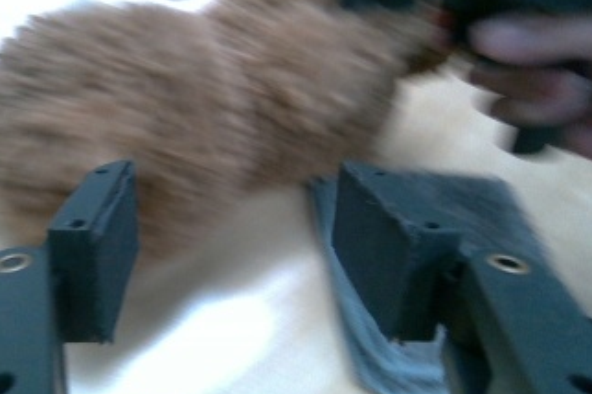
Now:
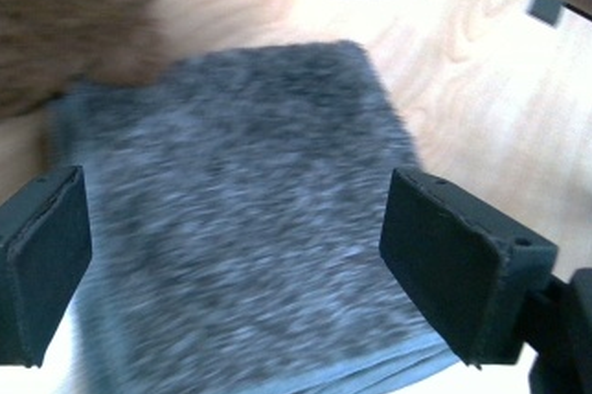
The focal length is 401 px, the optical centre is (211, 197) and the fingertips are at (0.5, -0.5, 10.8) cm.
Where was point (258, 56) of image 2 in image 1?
[439, 177]
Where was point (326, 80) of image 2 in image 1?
[483, 199]
